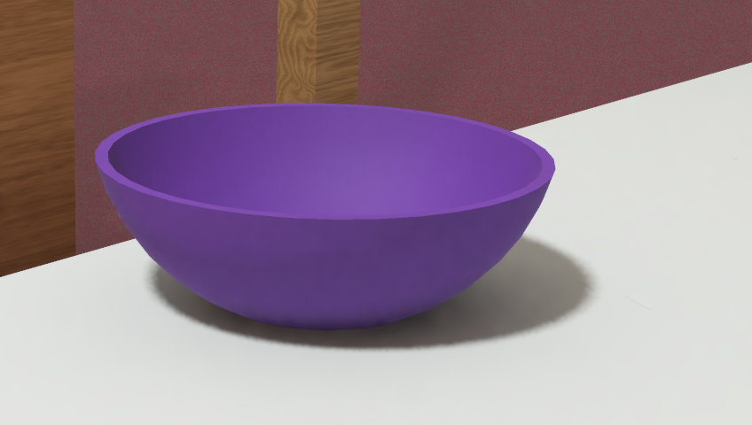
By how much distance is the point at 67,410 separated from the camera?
44.1cm

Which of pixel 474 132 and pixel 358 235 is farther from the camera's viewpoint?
pixel 474 132

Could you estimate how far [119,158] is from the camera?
514 mm

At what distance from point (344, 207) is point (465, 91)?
3594 millimetres

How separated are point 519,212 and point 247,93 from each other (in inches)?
141.61

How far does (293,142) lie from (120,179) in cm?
8.2

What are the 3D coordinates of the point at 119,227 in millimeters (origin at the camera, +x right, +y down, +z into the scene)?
(-380, 22, 3186)

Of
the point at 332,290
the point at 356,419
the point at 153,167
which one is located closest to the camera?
the point at 356,419

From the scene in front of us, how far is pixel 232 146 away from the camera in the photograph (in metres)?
0.55

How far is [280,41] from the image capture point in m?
3.04

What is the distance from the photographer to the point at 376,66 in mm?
4325

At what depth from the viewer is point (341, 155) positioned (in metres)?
0.55

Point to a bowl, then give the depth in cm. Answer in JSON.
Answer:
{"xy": [324, 179], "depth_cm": 55.3}

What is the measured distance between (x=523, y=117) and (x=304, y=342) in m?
3.47

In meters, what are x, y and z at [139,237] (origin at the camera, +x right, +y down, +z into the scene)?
(-0.053, 0.006, 0.487)

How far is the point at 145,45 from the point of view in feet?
14.63

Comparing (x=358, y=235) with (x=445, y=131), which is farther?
(x=445, y=131)

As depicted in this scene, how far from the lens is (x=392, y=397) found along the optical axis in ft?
1.49
